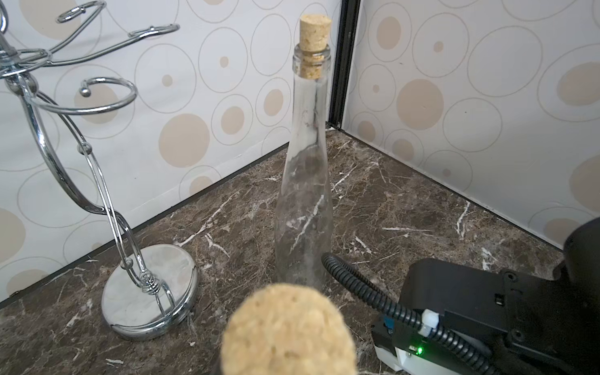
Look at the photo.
Order the spot at pixel (x=581, y=238) and the spot at pixel (x=337, y=83) by distance to the camera: which is closest?

The spot at pixel (x=581, y=238).

From the camera's point of view, is the spot at pixel (x=107, y=72) more than 20 centimeters away? Reply YES or NO.

YES.

In terms of distance from the camera, by what margin does the spot at pixel (x=343, y=72) exceed the spot at pixel (x=558, y=181)?

Roughly 20.4 centimeters.

Does the spot at pixel (x=536, y=184) fall at a range of less than 27 centimeters from the camera? Reply YES or NO.

NO.

need distance the spot at pixel (x=107, y=72) to the spot at pixel (x=536, y=184)

Roughly 75.0 centimeters.

Distance of the spot at pixel (x=400, y=61) relative to the spot at pixel (x=581, y=238)?

Roughly 55.3 centimeters.

